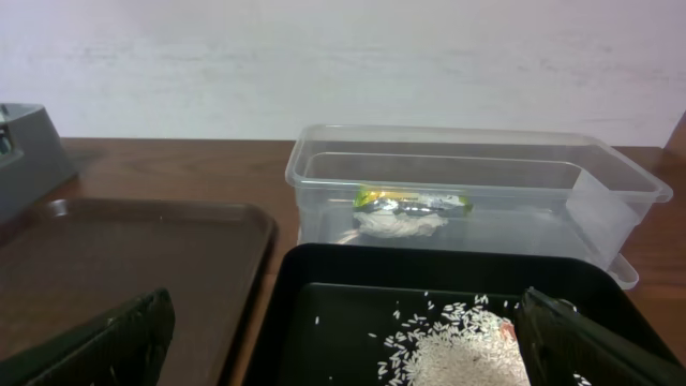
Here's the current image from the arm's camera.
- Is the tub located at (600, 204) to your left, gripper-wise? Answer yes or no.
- No.
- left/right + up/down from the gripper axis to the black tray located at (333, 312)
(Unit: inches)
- Left by 0.2 inches and down by 5.8 inches.
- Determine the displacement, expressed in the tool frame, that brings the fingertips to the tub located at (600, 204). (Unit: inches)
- Right by 8.4 inches, down by 2.2 inches and forward by 7.2 inches.
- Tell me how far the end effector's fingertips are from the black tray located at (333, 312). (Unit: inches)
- 8.5 inches.
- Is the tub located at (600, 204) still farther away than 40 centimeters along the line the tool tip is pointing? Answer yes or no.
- No.
